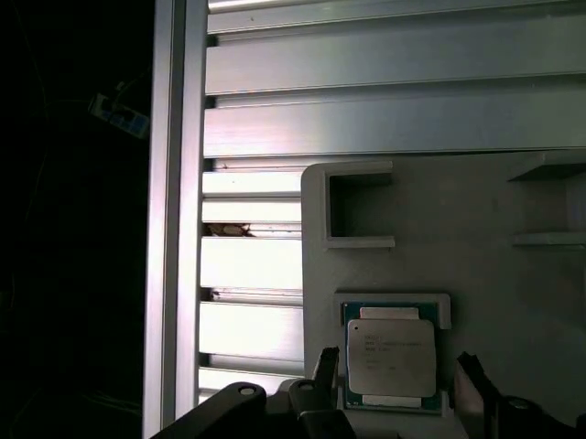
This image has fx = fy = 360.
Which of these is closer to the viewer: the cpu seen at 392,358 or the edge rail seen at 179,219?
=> cpu
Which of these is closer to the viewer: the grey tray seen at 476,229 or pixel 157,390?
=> grey tray seen at 476,229
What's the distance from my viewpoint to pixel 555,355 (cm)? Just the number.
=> 16.6
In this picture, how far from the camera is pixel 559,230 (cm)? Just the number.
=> 16.7
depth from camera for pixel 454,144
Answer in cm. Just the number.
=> 19.1
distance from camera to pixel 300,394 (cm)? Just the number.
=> 10.0
